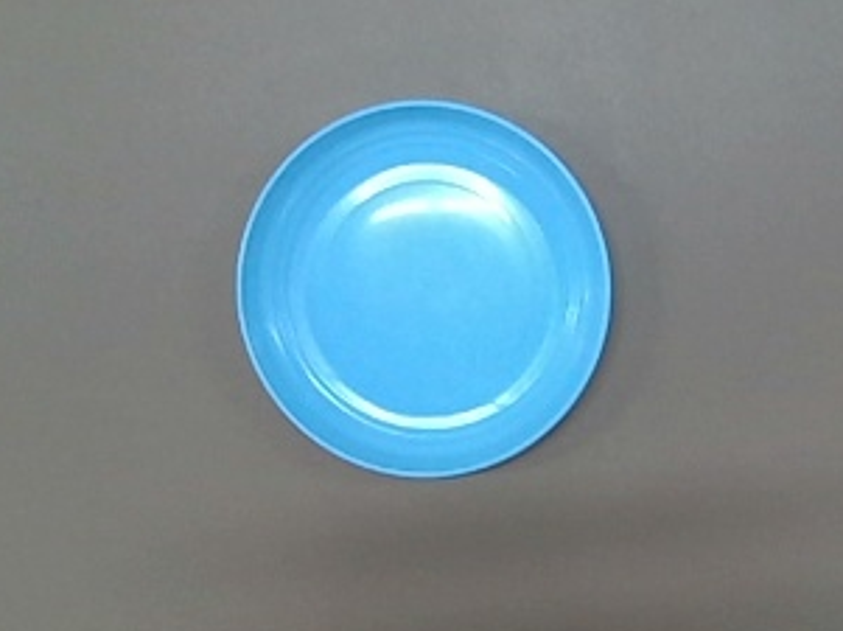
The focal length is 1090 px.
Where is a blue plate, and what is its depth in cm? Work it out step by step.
Position in the image: (421, 265)
Endpoints: (424, 102), (424, 475)
Span in the image = 475 − 102 = 373 px
Physical span ≈ 19.6 cm
Distance from the camera = focal length × physical span ÷ span in the image = 1090 × 19.6 ÷ 373 = 57.3 cm
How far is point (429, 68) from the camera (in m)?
0.58
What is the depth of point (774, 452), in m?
0.59
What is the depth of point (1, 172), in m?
0.60
